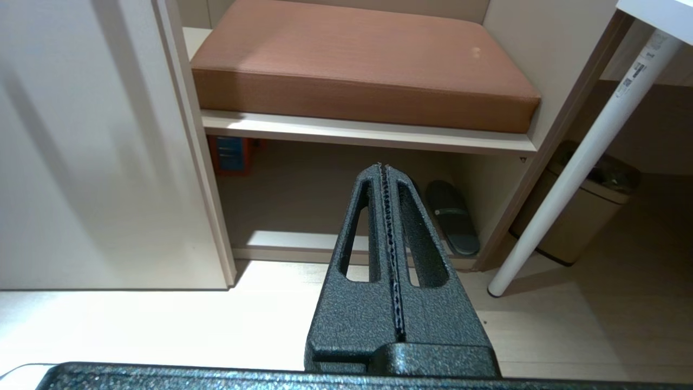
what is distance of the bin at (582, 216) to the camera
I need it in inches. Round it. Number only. 37
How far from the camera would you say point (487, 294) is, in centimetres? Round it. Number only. 95
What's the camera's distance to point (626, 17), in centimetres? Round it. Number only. 53
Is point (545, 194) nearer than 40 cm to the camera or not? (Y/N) N.
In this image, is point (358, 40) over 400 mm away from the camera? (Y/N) Y.
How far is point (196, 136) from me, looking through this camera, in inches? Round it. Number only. 23
